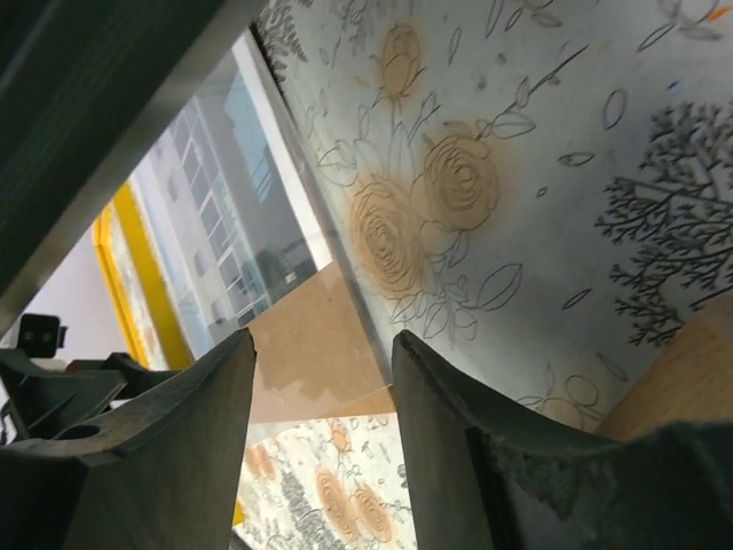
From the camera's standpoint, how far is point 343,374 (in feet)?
0.687

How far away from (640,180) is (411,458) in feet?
0.255

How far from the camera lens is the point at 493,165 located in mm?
127

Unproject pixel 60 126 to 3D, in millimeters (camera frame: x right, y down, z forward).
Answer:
(-42, -20, 65)

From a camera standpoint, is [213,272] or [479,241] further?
[213,272]

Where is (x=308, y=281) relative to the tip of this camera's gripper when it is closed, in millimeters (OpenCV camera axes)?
(-12, -17, 67)

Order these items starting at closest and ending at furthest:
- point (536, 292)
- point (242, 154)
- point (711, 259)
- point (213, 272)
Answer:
point (711, 259) < point (536, 292) < point (242, 154) < point (213, 272)

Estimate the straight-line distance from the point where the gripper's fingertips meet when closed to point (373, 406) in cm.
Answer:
5.8

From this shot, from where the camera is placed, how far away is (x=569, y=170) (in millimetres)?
112

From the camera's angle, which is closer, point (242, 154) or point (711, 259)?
point (711, 259)

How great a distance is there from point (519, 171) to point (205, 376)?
0.086 m

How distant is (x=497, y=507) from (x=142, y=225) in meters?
0.482

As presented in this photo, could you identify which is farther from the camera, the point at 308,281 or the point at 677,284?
the point at 308,281

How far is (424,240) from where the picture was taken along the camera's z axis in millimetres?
155

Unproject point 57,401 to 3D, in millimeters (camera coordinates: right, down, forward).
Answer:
(-233, 96, 352)

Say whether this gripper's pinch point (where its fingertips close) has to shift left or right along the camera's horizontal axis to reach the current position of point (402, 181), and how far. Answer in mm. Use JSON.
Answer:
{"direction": "right", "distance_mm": 25}

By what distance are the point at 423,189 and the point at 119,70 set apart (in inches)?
3.94

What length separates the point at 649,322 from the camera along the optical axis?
106 mm

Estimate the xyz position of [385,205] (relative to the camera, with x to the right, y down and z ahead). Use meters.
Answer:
(0.006, -0.023, 0.166)

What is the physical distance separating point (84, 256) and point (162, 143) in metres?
0.566

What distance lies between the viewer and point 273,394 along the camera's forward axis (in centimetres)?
29.4

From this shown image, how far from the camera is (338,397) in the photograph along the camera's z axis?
0.719 ft

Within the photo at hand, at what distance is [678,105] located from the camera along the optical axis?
9.2 centimetres

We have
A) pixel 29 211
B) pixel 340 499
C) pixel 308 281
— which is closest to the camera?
pixel 29 211

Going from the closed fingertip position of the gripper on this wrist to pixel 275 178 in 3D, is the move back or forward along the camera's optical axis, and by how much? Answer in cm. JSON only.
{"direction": "forward", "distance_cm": 6.5}

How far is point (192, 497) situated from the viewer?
8.2 centimetres

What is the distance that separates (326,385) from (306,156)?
4.03 inches
